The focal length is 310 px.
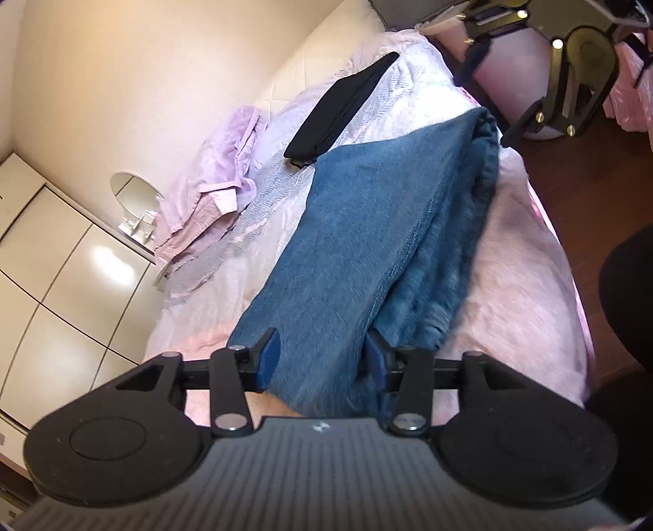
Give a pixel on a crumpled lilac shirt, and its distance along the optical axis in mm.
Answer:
(212, 180), 850 mm

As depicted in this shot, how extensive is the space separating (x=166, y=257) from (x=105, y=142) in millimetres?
855

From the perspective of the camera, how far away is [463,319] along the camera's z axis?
186 mm

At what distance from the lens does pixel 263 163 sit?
2.893 ft

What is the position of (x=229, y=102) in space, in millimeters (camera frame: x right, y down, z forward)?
(-415, -732, 1194)

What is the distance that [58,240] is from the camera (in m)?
1.45

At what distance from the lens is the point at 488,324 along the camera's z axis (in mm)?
170

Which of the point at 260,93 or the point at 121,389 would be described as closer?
the point at 121,389

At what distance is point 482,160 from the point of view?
0.733 ft

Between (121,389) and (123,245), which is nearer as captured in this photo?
(121,389)

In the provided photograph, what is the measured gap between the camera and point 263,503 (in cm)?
4.0

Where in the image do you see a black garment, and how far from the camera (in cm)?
(343, 110), 61.6 cm

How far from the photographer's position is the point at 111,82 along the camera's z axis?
3.362ft

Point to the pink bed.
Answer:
(523,294)

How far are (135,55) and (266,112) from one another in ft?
2.45

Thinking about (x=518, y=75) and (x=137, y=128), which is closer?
(x=518, y=75)

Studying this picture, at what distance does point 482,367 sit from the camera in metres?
0.08

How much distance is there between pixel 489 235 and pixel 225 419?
217 mm

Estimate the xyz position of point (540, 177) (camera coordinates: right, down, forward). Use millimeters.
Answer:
(678, -272, 746)

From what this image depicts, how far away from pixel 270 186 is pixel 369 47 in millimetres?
524
